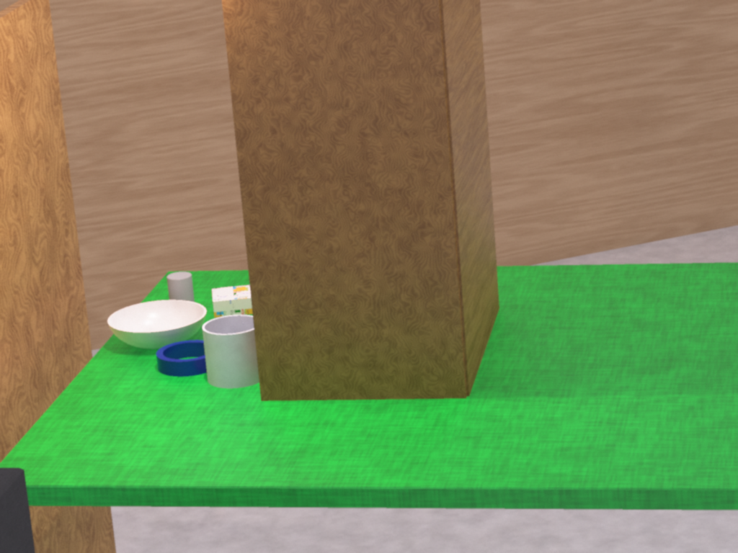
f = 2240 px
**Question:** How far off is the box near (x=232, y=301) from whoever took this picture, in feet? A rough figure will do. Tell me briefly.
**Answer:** The box near (x=232, y=301) sits 12 feet from the camera.

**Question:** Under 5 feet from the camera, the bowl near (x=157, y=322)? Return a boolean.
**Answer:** False

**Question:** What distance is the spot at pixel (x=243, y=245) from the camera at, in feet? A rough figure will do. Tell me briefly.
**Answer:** Looking through the camera, the spot at pixel (x=243, y=245) is about 21 feet away.

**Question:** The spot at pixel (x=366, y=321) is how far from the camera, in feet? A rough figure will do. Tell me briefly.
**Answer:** From the lens, the spot at pixel (x=366, y=321) is about 10 feet away.

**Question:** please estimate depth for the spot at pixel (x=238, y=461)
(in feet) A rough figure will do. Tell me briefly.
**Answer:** The spot at pixel (x=238, y=461) lies at roughly 10 feet from the camera.

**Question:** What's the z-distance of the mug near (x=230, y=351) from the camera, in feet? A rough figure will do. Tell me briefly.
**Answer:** The mug near (x=230, y=351) has a depth from the camera of 11 feet.

